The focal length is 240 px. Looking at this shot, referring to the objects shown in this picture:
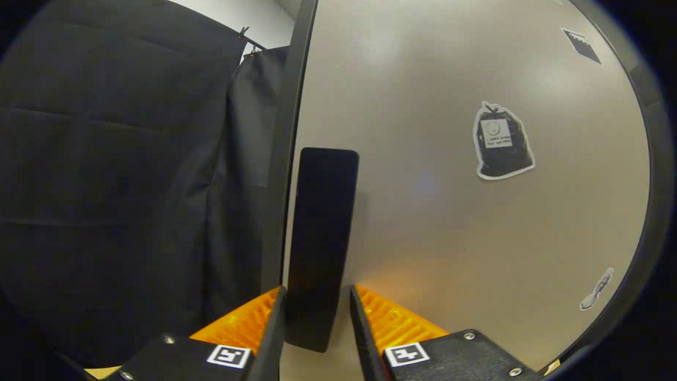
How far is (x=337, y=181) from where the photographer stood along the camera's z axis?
12.6cm

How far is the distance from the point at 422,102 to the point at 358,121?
0.05 meters

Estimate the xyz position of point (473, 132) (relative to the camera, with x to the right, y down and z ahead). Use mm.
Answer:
(88, -41, 129)

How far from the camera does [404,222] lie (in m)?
0.14

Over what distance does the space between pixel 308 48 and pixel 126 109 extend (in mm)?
769

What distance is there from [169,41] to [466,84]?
3.398ft

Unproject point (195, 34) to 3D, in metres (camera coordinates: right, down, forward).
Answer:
(-0.605, -0.769, 0.659)

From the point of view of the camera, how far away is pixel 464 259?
0.13 meters

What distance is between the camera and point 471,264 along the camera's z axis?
0.13 meters

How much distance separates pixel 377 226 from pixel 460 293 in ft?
0.26

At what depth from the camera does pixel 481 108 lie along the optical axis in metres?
0.13

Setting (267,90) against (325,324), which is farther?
(267,90)

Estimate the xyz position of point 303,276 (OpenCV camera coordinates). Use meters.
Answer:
(-0.019, 0.057, 0.128)

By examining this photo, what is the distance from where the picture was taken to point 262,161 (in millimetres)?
715

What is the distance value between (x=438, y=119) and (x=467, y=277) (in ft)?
0.38

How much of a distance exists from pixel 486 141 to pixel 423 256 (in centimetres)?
9.1

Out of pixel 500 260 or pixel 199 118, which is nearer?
pixel 500 260

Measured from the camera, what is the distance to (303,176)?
0.13 m

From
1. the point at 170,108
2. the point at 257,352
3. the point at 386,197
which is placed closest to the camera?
the point at 257,352

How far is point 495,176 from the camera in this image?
0.406 feet

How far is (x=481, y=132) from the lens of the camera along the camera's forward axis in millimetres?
127

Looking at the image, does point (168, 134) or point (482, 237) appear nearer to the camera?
point (482, 237)

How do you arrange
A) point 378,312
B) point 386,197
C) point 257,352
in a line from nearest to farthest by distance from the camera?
point 257,352 < point 378,312 < point 386,197
